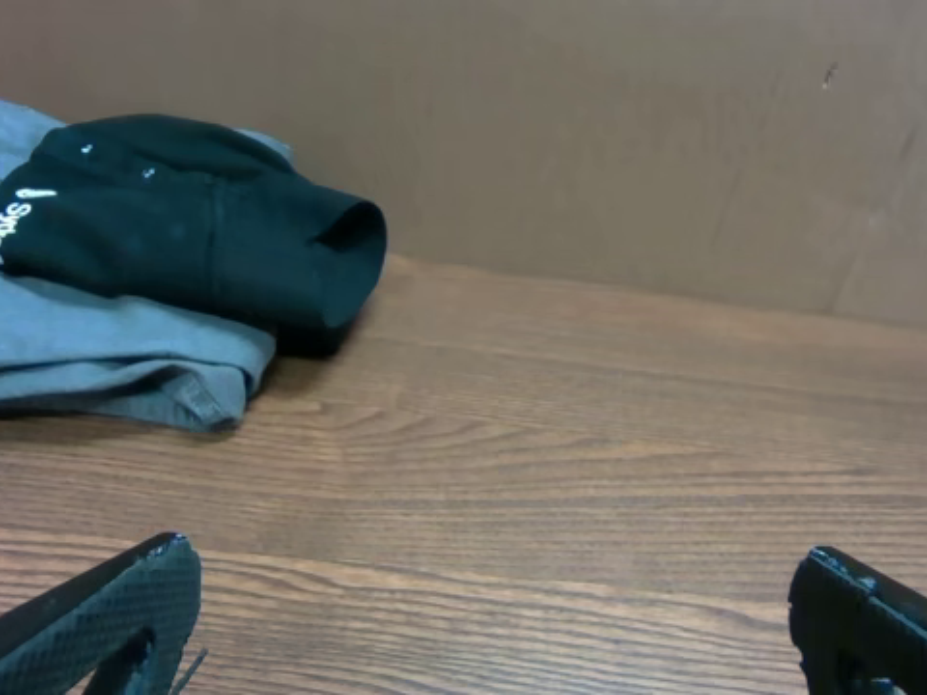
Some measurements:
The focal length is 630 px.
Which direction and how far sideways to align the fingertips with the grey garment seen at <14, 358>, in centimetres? left 24.5 cm
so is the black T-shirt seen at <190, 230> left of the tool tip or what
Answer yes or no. yes
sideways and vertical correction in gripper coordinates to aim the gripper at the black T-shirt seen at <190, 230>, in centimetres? left 18.8 cm, then down 3.0 cm
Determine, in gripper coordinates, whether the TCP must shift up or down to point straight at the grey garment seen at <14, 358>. down
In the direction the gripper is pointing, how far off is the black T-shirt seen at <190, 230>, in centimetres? 30.0 cm
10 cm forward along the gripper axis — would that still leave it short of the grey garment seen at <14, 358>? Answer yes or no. yes
